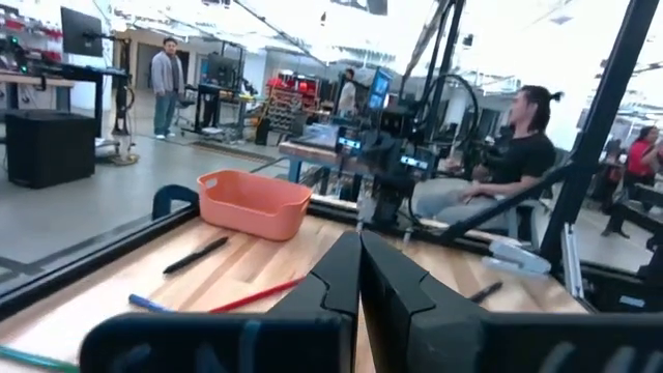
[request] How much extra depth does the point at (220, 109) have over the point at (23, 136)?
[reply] Along the viewing axis, the point at (220, 109) lies beyond the point at (23, 136) by 8.6 feet.
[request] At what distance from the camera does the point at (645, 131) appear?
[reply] The camera is separated from the point at (645, 131) by 11.9 feet.
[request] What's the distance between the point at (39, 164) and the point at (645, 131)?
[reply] The actual distance between the point at (39, 164) and the point at (645, 131) is close to 19.1 feet.
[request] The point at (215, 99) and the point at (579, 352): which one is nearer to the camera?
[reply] For the point at (215, 99) versus the point at (579, 352), closer to the camera is the point at (579, 352).
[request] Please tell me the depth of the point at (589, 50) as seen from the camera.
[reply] Along the camera's viewing axis, the point at (589, 50) is 12.2 feet out.
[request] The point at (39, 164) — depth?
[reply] The distance from the camera to the point at (39, 164) comes out to 8.6 feet.
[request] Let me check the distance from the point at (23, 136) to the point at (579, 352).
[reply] In the real scene, the point at (23, 136) and the point at (579, 352) are separated by 11.7 feet, point to point.
